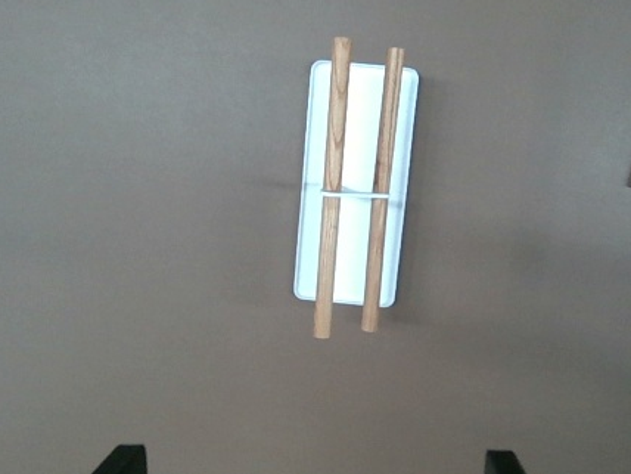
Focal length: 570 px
> At what distance from the camera does point column 232, row 52 appear? Roughly is fine.
The camera is separated from point column 232, row 52 by 23 inches.
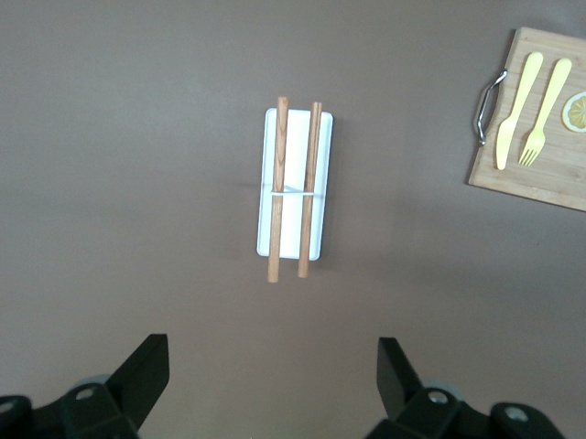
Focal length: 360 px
> At what distance from the camera does point column 247, row 174 appear? Roughly is fine.
The camera is separated from point column 247, row 174 by 23 inches.
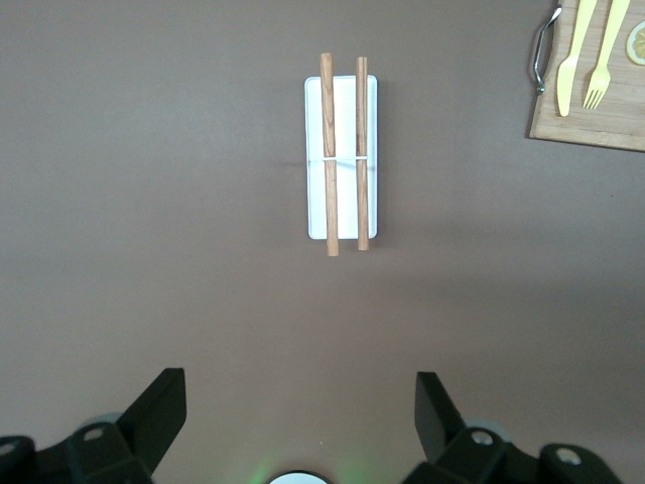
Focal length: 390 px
> At what distance from the camera does point column 273, row 263 appear? Roughly is fine.
The camera is separated from point column 273, row 263 by 25 inches.
